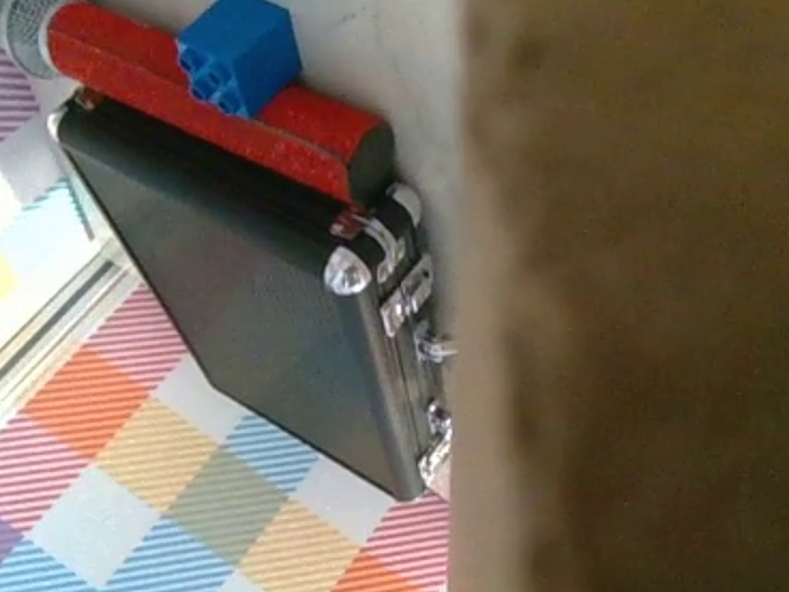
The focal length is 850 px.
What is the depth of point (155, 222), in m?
0.45
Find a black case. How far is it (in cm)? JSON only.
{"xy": [251, 314], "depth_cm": 47.6}
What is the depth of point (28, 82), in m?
0.60
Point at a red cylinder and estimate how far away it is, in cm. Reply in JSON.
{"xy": [131, 56], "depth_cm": 39.7}
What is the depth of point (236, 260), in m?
0.42
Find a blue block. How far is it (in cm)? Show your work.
Pixel: (239, 46)
Edge pixels: (194, 95), (288, 11)
Span in the image = sqrt((288 - 194)^2 + (95 - 11)^2) = 126 px
Actual span ≈ 5.4 cm
Distance from the camera = focal length * actual span / span in the image = 850 * 5.4 / 126 = 36.4 cm
